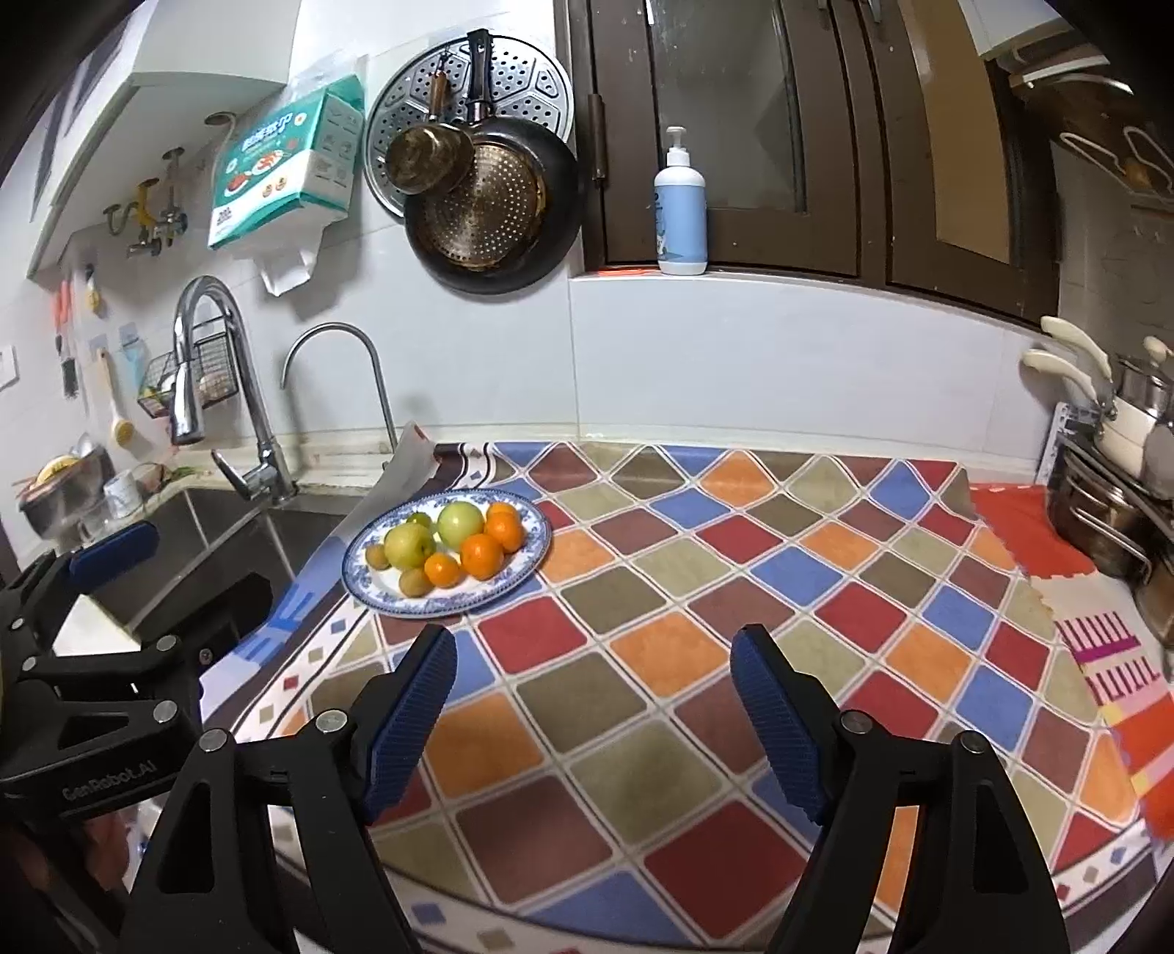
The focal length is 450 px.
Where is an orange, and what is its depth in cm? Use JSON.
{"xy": [483, 555], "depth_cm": 38.7}
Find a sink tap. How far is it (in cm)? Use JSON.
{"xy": [271, 478], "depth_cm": 58.0}
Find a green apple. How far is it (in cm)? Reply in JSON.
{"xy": [409, 544], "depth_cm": 39.1}
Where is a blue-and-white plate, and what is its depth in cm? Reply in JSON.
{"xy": [376, 588], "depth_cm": 38.3}
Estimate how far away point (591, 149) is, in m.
0.43
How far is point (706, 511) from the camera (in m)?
0.48
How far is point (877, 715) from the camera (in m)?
0.24
